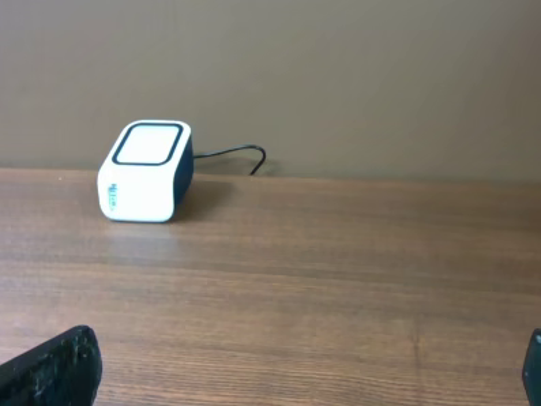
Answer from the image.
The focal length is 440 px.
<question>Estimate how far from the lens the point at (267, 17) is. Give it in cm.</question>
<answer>55</answer>
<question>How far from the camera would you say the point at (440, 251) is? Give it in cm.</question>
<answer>45</answer>
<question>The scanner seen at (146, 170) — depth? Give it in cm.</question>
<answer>51</answer>
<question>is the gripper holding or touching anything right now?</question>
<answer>No, nothing.</answer>
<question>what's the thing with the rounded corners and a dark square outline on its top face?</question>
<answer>It looks like a small white electronic device, possibly a desktop scanner or speaker, with a black cable at the back.</answer>
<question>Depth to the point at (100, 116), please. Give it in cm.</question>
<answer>65</answer>
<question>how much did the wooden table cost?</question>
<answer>Can't tell from a photo.</answer>
